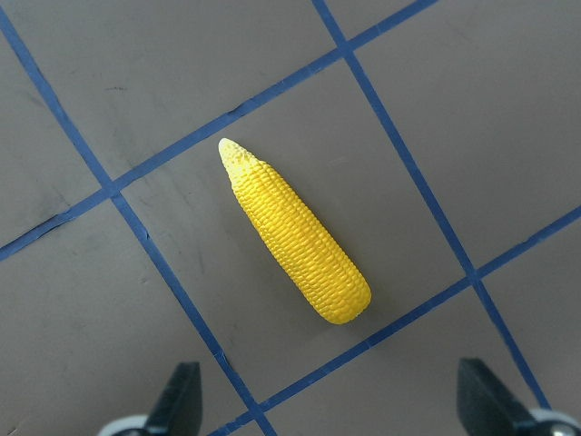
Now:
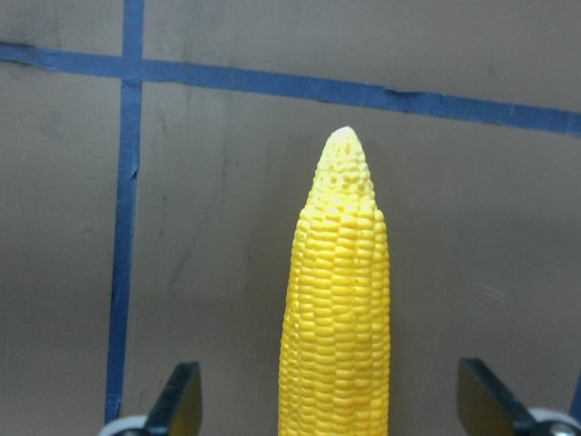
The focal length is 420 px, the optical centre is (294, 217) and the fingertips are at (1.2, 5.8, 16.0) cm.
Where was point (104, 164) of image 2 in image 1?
[130, 242]
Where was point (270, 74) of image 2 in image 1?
[174, 144]
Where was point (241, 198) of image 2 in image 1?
[203, 206]
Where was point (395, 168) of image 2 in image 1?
[257, 141]
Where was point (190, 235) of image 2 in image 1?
[194, 242]
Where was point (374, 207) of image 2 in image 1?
[257, 160]
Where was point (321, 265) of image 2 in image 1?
[254, 197]
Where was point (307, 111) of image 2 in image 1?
[202, 147]
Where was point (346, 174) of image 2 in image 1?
[236, 156]
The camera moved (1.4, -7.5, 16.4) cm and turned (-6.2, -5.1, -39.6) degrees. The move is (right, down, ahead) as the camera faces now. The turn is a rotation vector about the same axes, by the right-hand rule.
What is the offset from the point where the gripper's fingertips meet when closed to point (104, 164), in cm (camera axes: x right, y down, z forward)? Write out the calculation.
In image 1: (130, 242)
Lens distortion: small
Without the rotation = (130, 242) rotated by (6.2, 5.1, 39.6) degrees = (203, 104)
Shift in x = 203 - 104 = 99 px
Pixels from centre = 203 - 294 = -91 px
Depth = (focal length * move right - pixels from centre * move ahead) / shift = (420 * 1.4 - (-91) * 16.4) / 99 = (588 - (-1492.4)) / 99 = 2080.4 / 99 = 21.0 cm
Right of the camera = (x - centre x) * depth / focal length = (104 - 294) * 21.0 / 420 = -9.5 cm
Down from the camera = (y - centre y) * depth / focal length = (164 - 217) * 21.0 / 420 = -2.6 cm
From the fingertips = (right, down, depth) - fingertips = (-9.5, -2.6, 21.0) - (1.2, 5.8, 16.0) = (-10.7, -8.4, 5.0) cm
If I closed now, would that point be between the fingertips? no
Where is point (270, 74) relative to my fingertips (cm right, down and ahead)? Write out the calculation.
In image 1: (174, 144)
Lens distortion: small
Without the rotation = (174, 144) rotated by (6.2, 5.1, 39.6) degrees = (297, 52)
Shift in x = 297 - 270 = 27 px
Pixels from centre = 297 - 294 = 3 px
Depth = (focal length * move right - pixels from centre * move ahead) / shift = (420 * 1.4 - 3 * 16.4) / 27 = (588 - 49.2) / 27 = 538.8 / 27 = 20.0 cm
Right of the camera = (x - centre x) * depth / focal length = (270 - 294) * 20.0 / 420 = -1.1 cm
Down from the camera = (y - centre y) * depth / focal length = (74 - 217) * 20.0 / 420 = -6.8 cm
From the fingertips = (right, down, depth) - fingertips = (-1.1, -6.8, 20.0) - (1.2, 5.8, 16.0) = (-2.3, -12.6, 4.0) cm
If I closed now, would that point be between the fingertips? no
